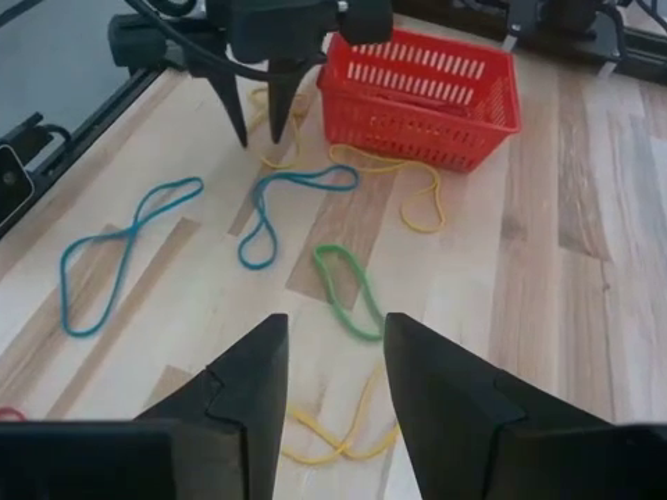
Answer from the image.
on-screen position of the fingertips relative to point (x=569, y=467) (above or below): Above
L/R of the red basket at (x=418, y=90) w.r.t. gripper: Right
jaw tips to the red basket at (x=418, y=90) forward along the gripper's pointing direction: 14.1 in
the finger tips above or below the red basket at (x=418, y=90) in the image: Below
